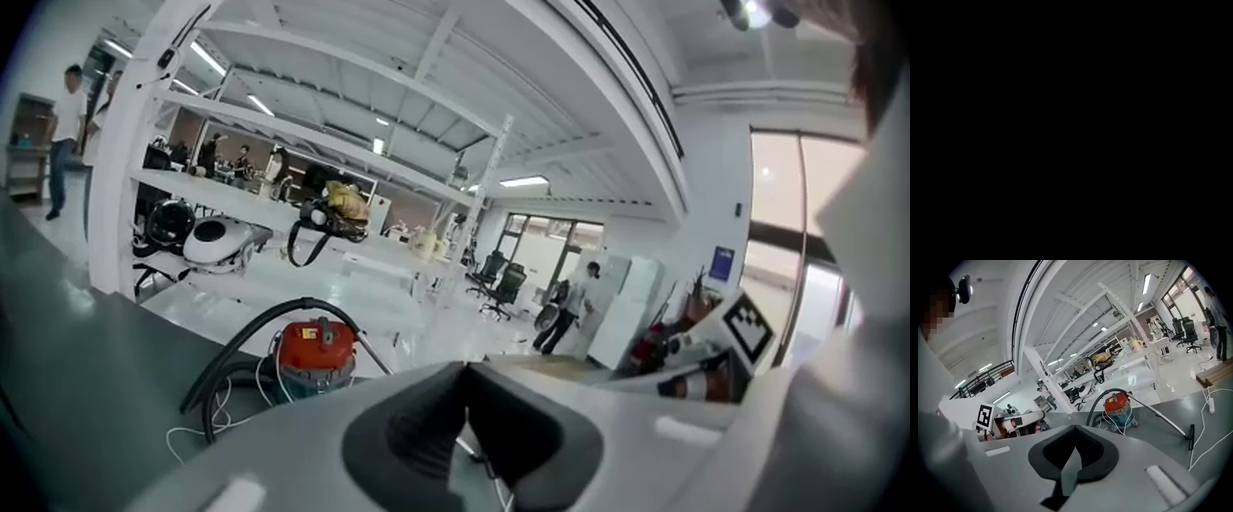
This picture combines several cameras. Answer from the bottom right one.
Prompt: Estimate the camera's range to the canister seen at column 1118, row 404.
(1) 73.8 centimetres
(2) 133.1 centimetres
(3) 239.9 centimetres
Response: (1) 73.8 centimetres

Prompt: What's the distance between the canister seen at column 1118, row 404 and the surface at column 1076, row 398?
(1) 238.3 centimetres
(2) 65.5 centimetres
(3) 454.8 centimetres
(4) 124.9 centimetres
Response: (4) 124.9 centimetres

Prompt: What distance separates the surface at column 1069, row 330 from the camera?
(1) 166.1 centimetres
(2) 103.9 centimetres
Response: (2) 103.9 centimetres

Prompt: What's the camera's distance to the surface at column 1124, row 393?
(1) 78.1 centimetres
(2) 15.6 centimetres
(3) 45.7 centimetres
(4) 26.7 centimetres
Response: (1) 78.1 centimetres

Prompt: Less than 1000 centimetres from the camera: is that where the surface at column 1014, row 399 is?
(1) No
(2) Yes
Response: (2) Yes

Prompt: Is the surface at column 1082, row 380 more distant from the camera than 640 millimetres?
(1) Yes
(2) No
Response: (1) Yes

